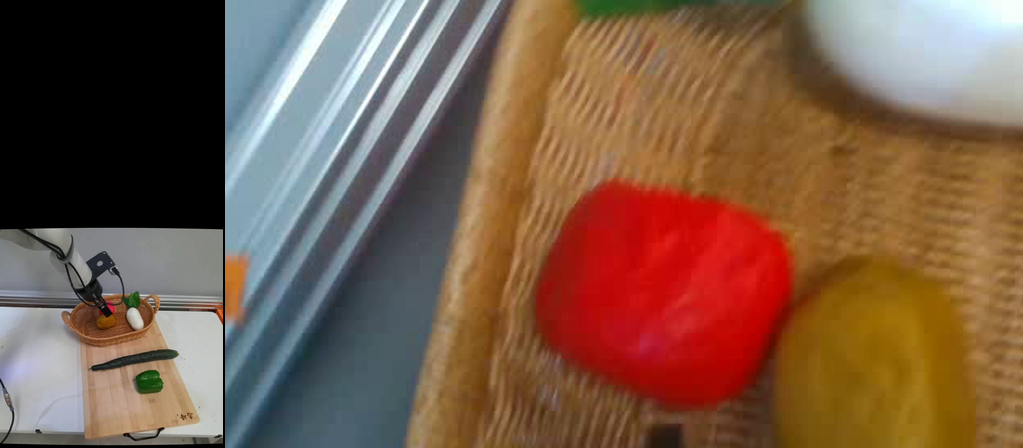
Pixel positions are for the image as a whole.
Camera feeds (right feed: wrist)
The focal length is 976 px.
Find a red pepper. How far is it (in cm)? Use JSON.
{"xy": [665, 292], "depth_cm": 27.5}
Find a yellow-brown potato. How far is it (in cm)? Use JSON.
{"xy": [877, 409], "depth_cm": 25.7}
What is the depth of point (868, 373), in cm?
26.0
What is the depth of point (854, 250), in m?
0.314
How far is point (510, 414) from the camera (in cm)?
31.7
